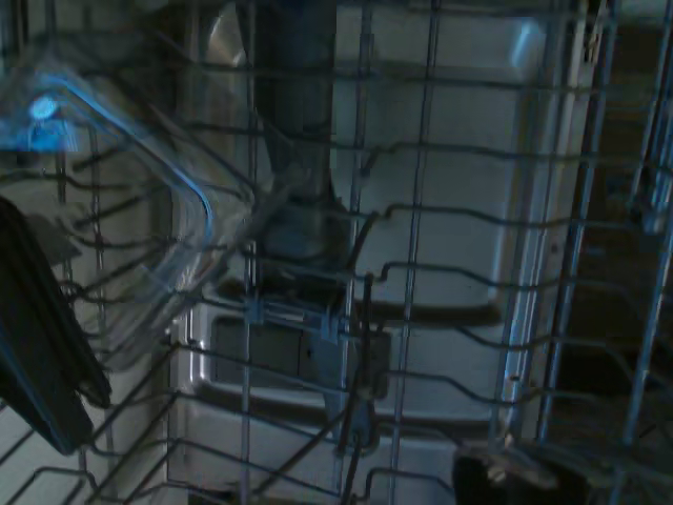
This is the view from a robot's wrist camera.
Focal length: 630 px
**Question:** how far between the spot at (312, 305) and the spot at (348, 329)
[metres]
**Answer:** 0.022 m

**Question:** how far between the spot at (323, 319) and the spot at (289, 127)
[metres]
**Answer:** 0.095 m

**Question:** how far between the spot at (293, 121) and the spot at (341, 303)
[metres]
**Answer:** 0.091 m

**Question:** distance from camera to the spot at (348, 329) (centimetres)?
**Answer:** 31.2 cm

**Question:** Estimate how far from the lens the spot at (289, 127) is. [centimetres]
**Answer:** 29.0 cm

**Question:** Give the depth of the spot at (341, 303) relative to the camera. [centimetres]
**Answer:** 31.3 cm

